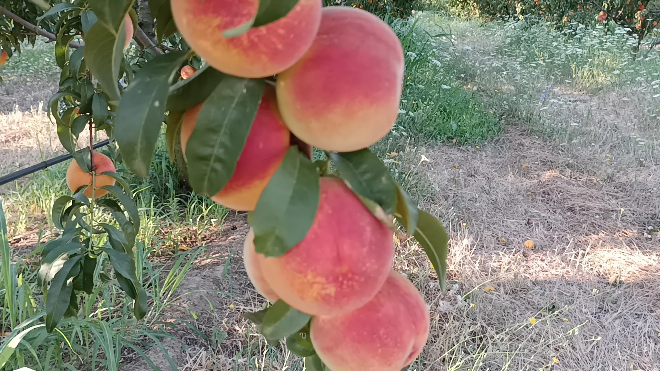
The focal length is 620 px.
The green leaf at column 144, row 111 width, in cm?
2.7 cm

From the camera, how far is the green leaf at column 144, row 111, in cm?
36.9 cm

